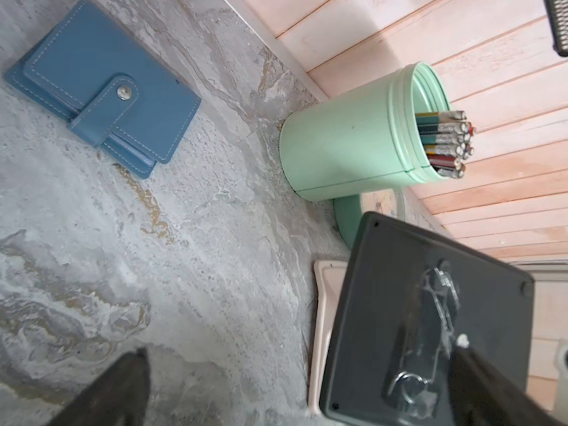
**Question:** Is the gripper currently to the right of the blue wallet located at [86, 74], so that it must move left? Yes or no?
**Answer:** Yes

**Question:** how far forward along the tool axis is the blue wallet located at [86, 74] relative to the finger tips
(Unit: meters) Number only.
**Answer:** 0.167

